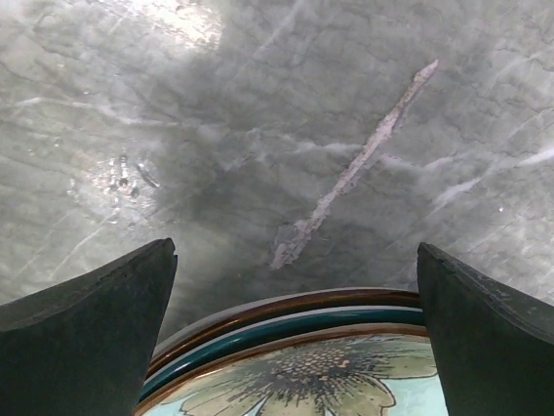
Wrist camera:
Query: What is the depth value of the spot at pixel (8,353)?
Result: 7.2cm
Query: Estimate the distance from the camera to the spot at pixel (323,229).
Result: 17.5cm
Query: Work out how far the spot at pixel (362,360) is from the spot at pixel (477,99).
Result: 10.5cm
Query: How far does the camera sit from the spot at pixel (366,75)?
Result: 14.8cm
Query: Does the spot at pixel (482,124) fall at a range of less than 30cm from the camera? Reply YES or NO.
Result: YES
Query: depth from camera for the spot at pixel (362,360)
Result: 14.3cm
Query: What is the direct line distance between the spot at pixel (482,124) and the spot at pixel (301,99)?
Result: 7.2cm
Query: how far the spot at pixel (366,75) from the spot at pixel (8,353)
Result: 12.8cm
